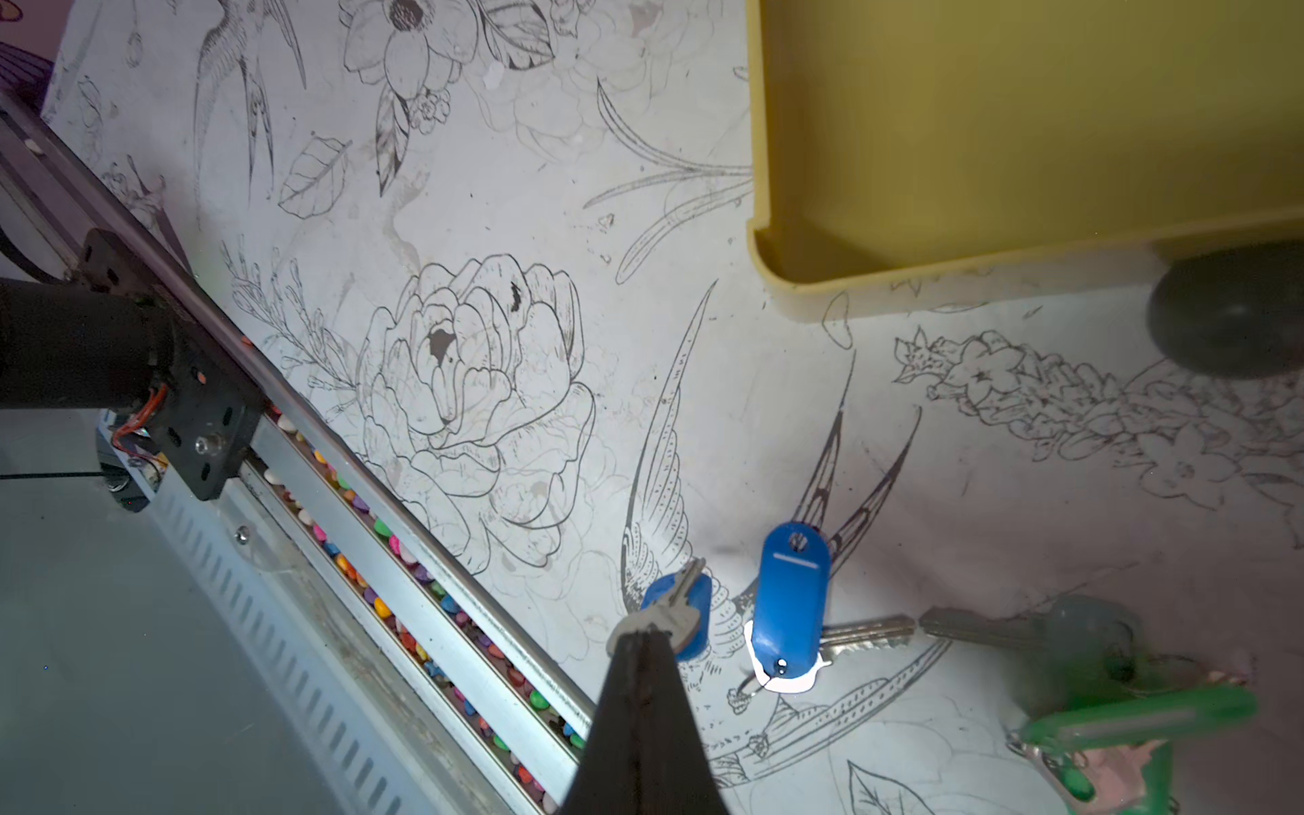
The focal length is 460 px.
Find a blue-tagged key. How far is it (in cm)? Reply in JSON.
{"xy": [785, 626], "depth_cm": 15.3}
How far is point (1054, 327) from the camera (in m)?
0.13
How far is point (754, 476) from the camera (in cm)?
16.4
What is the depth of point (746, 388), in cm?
16.5
